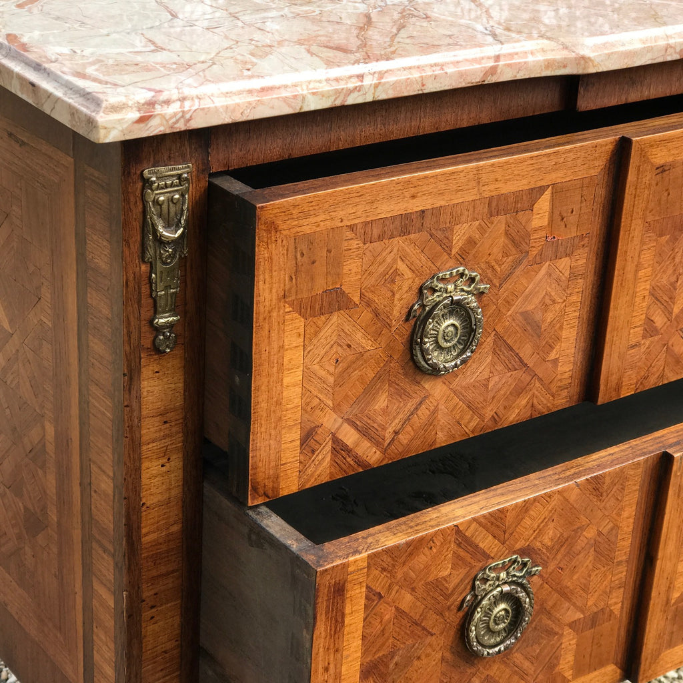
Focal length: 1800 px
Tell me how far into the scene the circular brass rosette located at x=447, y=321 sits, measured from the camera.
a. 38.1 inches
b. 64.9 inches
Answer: b.
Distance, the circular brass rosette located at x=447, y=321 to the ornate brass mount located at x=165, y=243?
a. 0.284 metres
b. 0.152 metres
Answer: a.
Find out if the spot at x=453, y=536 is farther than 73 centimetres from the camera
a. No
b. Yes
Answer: b.
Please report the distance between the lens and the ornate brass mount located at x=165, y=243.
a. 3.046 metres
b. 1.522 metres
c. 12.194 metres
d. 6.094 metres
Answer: b.
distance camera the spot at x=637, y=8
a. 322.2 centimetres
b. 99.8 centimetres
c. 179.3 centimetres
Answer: c.
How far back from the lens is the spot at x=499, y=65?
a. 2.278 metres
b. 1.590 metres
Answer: b.
